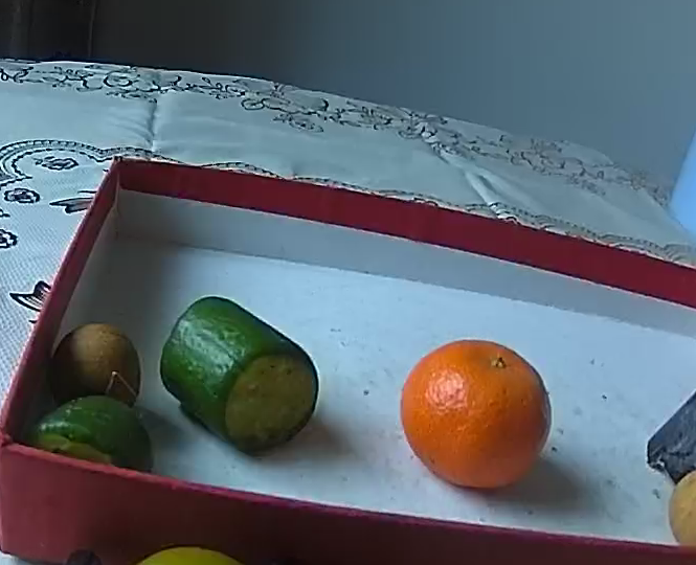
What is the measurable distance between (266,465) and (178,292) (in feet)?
0.314

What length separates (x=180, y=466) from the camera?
19.8cm

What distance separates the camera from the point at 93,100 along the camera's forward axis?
0.496 metres

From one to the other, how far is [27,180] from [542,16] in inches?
39.16

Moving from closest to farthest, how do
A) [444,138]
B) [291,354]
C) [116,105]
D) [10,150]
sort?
[291,354] → [10,150] → [116,105] → [444,138]

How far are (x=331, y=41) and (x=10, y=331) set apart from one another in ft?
3.512

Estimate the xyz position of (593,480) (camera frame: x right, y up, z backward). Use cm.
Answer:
(8.3, -6.2, -24.5)

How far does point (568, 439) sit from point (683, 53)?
1055 mm

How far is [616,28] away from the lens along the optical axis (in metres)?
1.133

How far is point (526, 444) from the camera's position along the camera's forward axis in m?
0.211

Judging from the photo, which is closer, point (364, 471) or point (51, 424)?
point (51, 424)

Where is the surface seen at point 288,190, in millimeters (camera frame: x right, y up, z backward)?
(-24, 38, -320)

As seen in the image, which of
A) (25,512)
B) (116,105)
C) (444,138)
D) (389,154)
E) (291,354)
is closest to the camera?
(25,512)

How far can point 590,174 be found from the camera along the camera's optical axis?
65.3cm

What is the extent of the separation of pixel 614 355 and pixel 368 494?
169 mm

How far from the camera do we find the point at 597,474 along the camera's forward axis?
24.8 centimetres

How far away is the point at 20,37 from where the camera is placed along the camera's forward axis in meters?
1.135

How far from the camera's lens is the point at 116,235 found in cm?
30.8

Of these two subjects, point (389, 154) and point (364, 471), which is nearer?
point (364, 471)

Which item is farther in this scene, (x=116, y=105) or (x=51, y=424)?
(x=116, y=105)

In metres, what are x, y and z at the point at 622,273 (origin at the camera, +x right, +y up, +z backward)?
(0.131, 0.007, -0.356)

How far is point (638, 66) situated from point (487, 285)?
96.2cm

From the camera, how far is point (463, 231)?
337 mm
